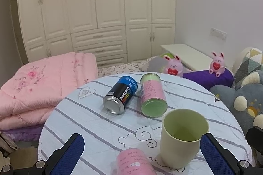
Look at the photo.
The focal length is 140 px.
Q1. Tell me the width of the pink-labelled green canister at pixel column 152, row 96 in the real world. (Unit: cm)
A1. 6.1 cm

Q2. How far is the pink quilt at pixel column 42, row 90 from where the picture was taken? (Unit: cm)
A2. 76.0 cm

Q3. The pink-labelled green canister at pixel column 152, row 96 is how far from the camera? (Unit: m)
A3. 0.337 m

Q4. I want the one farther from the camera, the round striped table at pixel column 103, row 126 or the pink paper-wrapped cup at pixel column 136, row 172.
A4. the round striped table

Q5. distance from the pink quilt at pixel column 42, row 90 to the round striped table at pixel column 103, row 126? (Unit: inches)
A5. 27.9 in

